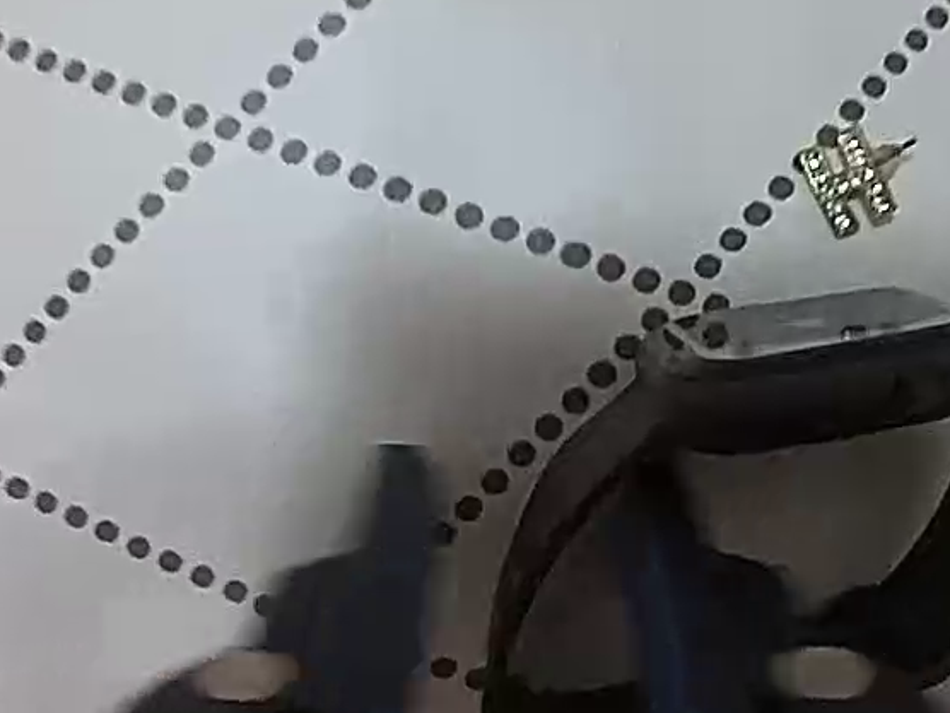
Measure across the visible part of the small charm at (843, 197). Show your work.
Physical size ≈ 1.5 cm
Opposite edges: (835, 236), (858, 129)
Size in the image = √((858 - 835)² + (236 - 129)²) = 109 px
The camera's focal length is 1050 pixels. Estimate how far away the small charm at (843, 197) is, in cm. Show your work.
Depth = focal length · physical size / size in the image = 1050 · 1.5 / 109 = 14.4 cm
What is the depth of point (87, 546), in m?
0.13
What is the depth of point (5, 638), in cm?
12.6
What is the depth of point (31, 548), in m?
0.13
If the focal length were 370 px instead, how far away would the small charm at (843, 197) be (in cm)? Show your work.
Depth = focal length · physical size / size in the image = 370 · 1.5 / 109 = 5.1 cm
